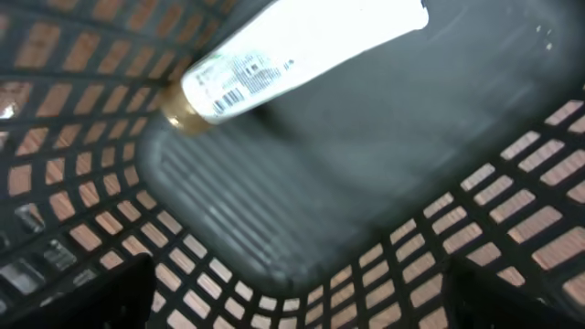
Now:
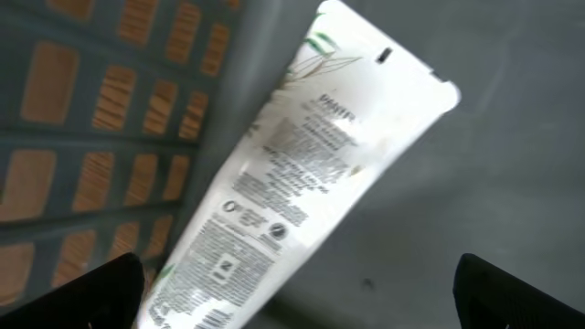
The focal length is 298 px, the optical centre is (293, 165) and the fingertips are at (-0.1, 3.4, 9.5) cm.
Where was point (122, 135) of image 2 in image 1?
out of view
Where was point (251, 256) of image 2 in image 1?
[271, 67]
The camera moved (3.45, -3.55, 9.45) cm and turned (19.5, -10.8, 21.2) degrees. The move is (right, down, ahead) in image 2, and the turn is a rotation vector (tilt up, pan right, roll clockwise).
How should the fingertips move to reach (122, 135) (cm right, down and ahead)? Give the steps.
Match in image 1: out of view, so can't triangulate
Depth by eye ≈ 13.1 cm
Right of the camera = (x - centre x) × depth / focal length = (122 - 293) × 13.1 / 298 = -7.5 cm
Down from the camera = (y - centre y) × depth / focal length = (135 - 165) × 13.1 / 298 = -1.3 cm
Offset = (right, down, depth) - fingertips = (-7.5, -1.3, 13.1) - (-0.1, 3.4, 9.5) = (-7.4, -4.7, 3.6) cm
Between the fingers? no
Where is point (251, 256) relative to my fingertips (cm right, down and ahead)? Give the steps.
Match in image 1: (271, 67)
Lens distortion: small
Corrected for the turn = (271, 67) rotated by (-19.5, 10.8, -21.2) degrees = (312, 174)
Shift in y = 174 - 256 = -82 px
Pixels from centre = 174 - 165 = 9 px
Depth = (focal length × move down - pixels from centre × move ahead) / shift = (298 × (-3.55) - 9 × 9.45) / (-82) = (-1057.9 - 85.05) / (-82) = -1142.95 / (-82) = 13.9 cm
Right of the camera = (x - centre x) × depth / focal length = (251 - 293) × 13.9 / 298 = -2.0 cm
Down from the camera = (y - centre y) × depth / focal length = (256 - 165) × 13.9 / 298 = 4.2 cm
Offset = (right, down, depth) - fingertips = (-2.0, 4.2, 13.9) - (-0.1, 3.4, 9.5) = (-1.9, 0.8, 4.4) cm
Between the fingers? no
